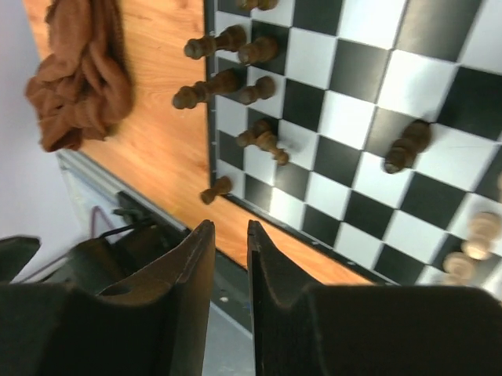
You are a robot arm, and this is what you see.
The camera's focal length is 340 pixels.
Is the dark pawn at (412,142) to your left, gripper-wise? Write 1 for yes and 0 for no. 0
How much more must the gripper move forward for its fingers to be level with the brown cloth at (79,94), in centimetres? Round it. Approx. 25 centimetres.
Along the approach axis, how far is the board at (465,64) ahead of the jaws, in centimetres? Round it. Close to 7 centimetres.
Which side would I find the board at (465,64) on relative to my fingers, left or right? Pretty sure it's right.
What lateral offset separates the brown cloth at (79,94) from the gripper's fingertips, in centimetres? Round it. Approximately 18 centimetres left.
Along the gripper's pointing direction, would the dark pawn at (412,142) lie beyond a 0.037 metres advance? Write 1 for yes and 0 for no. 1
